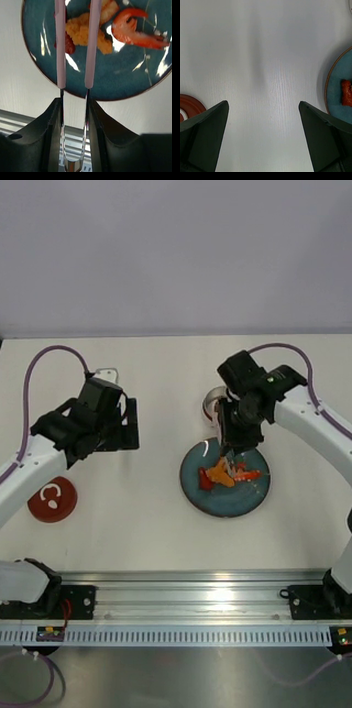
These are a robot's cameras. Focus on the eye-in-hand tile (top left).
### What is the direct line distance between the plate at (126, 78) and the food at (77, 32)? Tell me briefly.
About 10.4 cm, straight-line.

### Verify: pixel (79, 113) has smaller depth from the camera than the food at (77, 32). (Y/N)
N

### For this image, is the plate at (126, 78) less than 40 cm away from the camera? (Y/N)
Y

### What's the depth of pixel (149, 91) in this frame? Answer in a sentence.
Pixel (149, 91) sits about 30.5 cm away.

